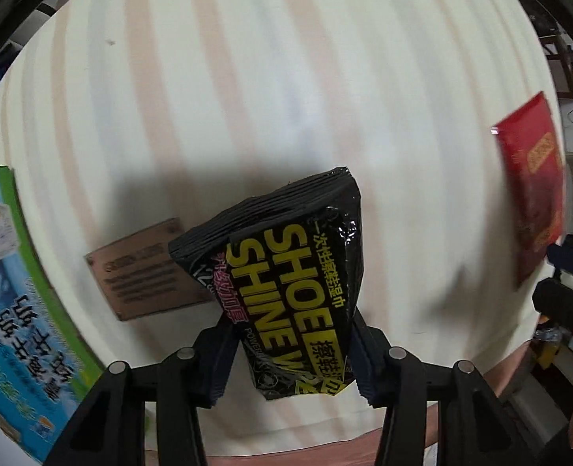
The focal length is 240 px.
[INFO] measured depth of pixel (x=225, y=147): 9.4cm
[INFO] camera depth of pixel (x=268, y=172): 9.9cm
[INFO] 3D distance between pixel (x=225, y=147) and pixel (x=268, y=172): 2.1cm
